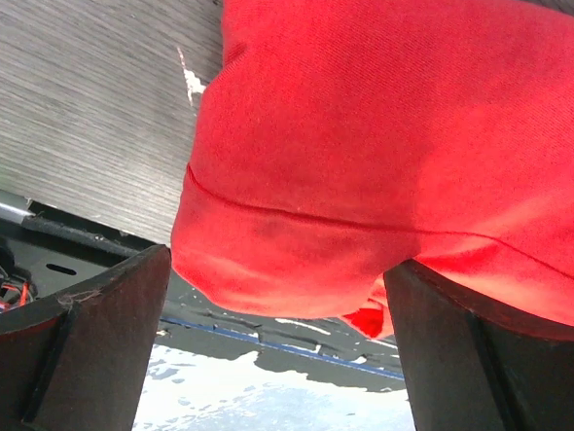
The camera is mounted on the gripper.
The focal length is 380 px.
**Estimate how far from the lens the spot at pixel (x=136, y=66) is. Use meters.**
0.140 meters

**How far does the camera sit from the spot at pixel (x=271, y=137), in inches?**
4.1 inches

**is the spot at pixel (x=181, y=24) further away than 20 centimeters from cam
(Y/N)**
N

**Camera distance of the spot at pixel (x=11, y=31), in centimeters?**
12.9 centimeters

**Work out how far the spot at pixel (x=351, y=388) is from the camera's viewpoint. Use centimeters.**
37.8 centimeters

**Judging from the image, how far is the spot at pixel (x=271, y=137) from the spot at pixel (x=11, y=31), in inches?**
4.1 inches

